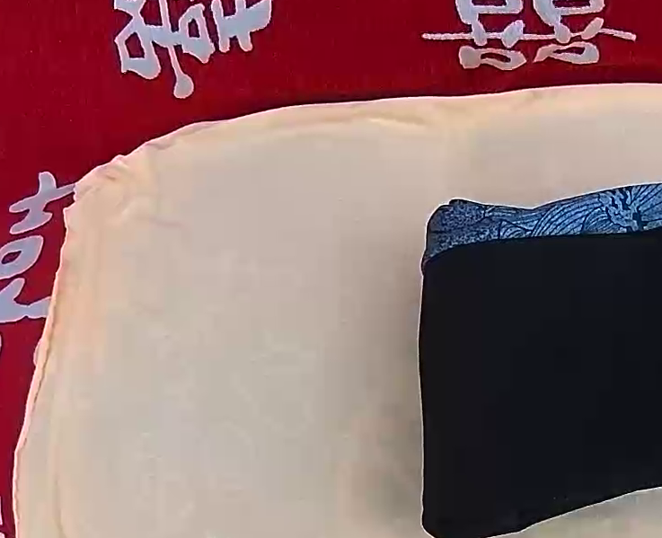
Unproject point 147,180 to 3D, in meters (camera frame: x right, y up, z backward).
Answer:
(-0.223, 0.112, -0.640)

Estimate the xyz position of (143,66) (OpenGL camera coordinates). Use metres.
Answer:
(-0.226, 0.238, -0.592)

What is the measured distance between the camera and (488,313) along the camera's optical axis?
34.4cm

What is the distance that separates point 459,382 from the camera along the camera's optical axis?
334mm

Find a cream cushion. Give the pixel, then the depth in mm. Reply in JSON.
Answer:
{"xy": [217, 347], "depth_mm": 490}

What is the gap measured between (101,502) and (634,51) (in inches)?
26.11

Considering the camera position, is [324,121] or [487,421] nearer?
[487,421]

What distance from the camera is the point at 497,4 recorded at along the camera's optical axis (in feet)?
1.54

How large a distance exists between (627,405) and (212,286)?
1.247 ft

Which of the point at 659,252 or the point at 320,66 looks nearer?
the point at 659,252

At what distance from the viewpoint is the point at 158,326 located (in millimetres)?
525

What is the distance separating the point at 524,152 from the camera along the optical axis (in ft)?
1.66

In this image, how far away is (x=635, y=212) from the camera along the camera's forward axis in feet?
1.13

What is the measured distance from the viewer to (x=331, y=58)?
0.55 meters

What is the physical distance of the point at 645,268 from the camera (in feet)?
1.05

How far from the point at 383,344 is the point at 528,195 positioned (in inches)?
7.53

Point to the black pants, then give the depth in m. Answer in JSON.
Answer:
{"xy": [629, 366], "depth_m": 0.297}

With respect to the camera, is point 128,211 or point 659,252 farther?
point 128,211

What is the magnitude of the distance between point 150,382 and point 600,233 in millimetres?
403
